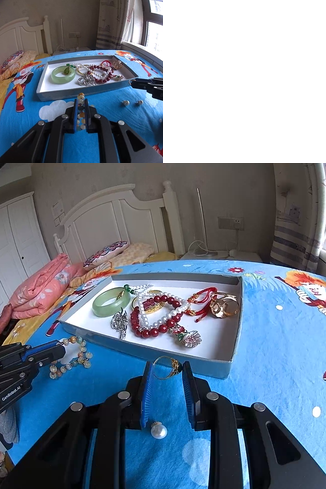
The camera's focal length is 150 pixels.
which one closer to camera, the folded pink quilt @ (38, 289) or point (175, 435)?
point (175, 435)
Along the viewing direction, how far away is the dark stone @ (175, 364) (cm)?
12
How far is point (86, 299) away from the dark stone @ (175, 364) (cm)?
26
Estimate how far point (83, 344) lies from the folded pink quilt @ (38, 289) in the physical scene. I need it in cm.
98
